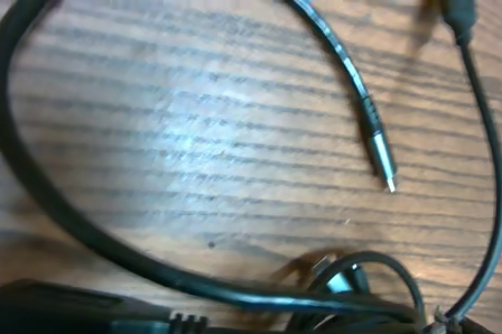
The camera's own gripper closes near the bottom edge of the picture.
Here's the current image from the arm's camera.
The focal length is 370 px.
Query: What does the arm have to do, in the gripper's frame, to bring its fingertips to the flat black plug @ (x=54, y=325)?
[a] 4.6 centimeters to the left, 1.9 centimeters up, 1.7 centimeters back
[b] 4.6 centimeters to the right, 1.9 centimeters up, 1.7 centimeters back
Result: a
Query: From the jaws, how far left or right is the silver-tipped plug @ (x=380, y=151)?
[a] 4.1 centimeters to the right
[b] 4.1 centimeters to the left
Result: a
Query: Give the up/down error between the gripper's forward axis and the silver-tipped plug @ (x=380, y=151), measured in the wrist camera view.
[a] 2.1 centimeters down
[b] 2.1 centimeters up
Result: b
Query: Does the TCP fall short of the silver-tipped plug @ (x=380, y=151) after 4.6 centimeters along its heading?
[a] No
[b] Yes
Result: b
